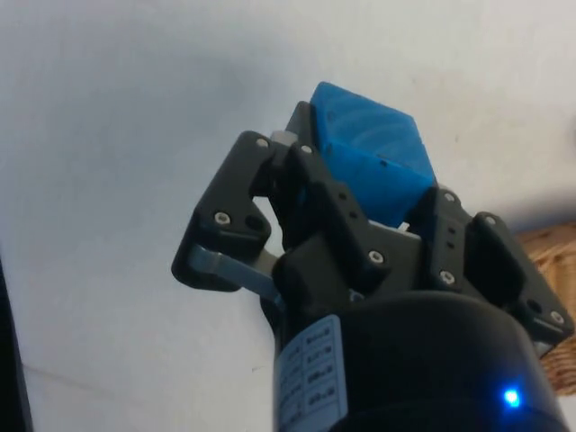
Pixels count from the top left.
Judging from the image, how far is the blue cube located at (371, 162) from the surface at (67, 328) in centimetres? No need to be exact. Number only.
41
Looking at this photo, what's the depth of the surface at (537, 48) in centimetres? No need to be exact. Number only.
34
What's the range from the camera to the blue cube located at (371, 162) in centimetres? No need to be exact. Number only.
20
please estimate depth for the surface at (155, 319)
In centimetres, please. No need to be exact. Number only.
51
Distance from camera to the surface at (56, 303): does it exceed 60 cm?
No.
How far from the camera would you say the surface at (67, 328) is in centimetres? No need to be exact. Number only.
51
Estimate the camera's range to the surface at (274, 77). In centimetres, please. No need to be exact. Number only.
35
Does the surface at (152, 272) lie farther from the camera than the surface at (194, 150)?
Yes.
